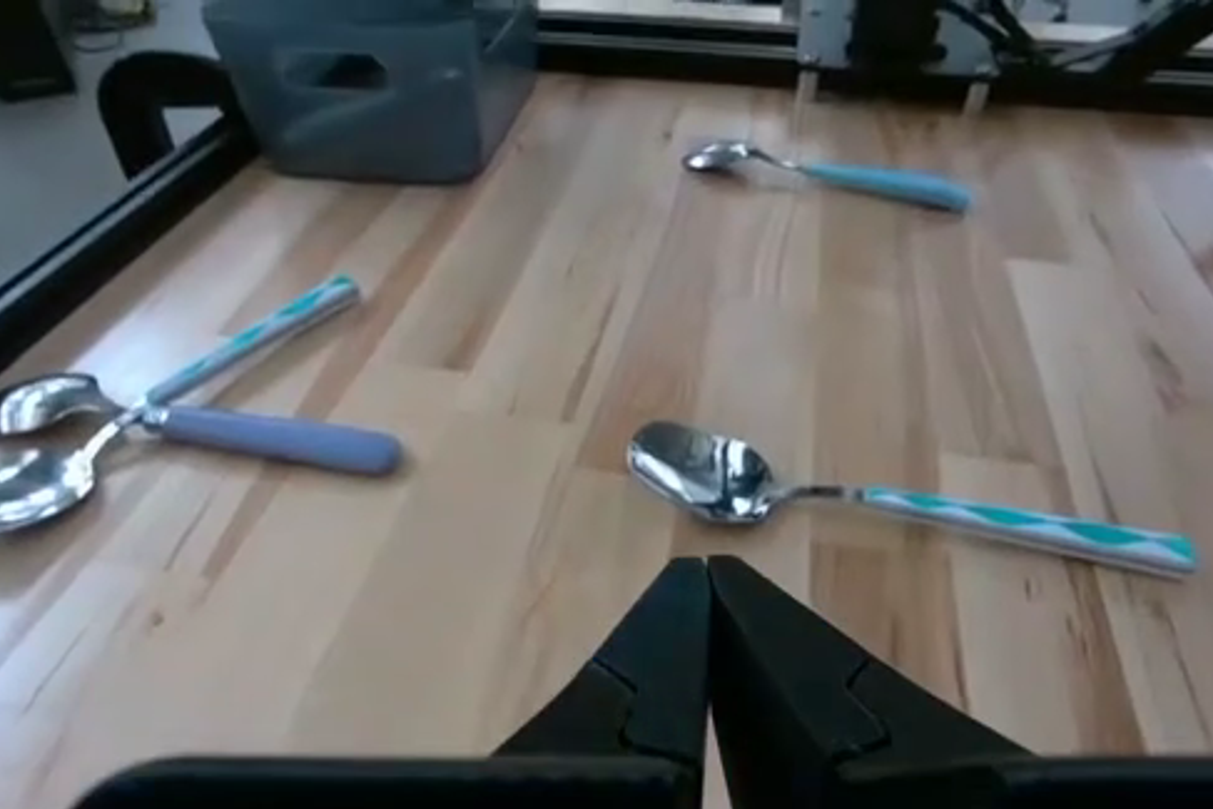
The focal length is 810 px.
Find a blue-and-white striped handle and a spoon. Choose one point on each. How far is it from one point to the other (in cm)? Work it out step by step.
Blue-and-white striped handle: at (337, 294), depth: about 34.6 cm
Spoon: at (701, 469), depth: about 26.2 cm
Offset in the image plane: about 16.7 cm
Depth offset = 34.6 - 26.2 = 8.4 cm
Straight-line distance = sqrt(offset in the image plane^2 + depth offset^2) = sqrt(16.7^2 + 8.4^2) = 18.7 cm
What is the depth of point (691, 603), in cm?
8.8
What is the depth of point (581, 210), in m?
0.417
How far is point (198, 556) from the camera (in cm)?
25.4
